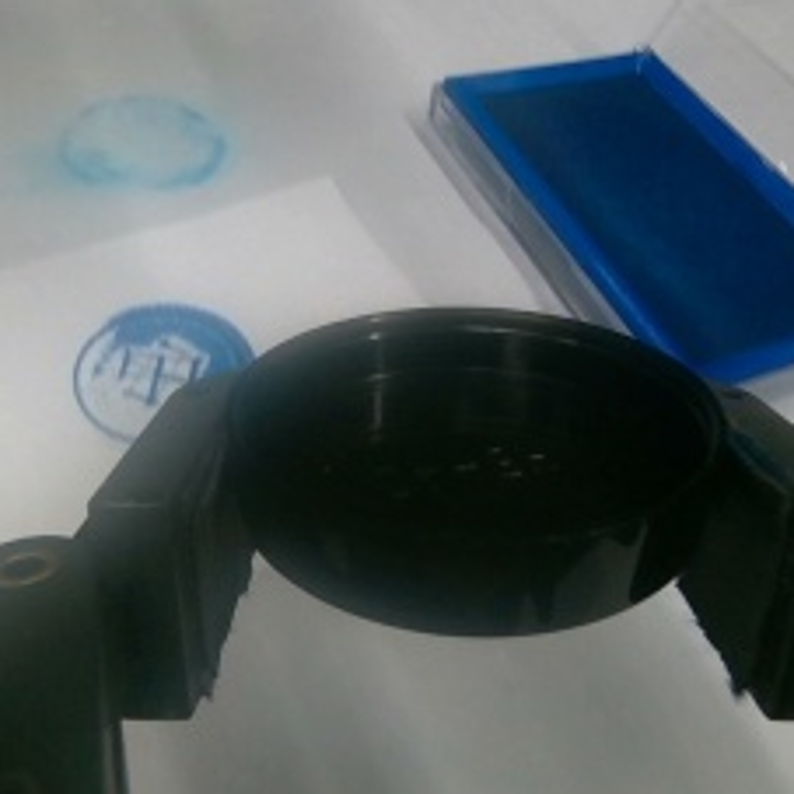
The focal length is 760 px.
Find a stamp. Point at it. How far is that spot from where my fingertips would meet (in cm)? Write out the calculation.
Where the fingertips would meet: pixel (454, 450), depth ≈ 11.2 cm
Stamp: pixel (166, 344), depth ≈ 18.9 cm
Ahead = object depth − fingertip depth = 18.9 − 11.2 = 7.7 cm
Right of the fingertips ≈ -6.5 cm
Down from the fingertips ≈ -2.2 cm
Distance = √(ahead² + right² + down²) = √(7.7² + (-6.5)² + (-2.2)²) = 10.3 cm
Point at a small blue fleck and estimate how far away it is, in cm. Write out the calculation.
Position in the image: (141, 141)
Edge pixels: (61, 141), (225, 141)
Size in the image = 225 − 61 = 164 px
Real size ≈ 4.9 cm
Depth = focal length × real size ÷ size in the image = 760 × 4.9 ÷ 164 = 22.7 cm
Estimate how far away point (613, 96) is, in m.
0.252
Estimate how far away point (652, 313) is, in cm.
19.6
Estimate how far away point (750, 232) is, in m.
0.219
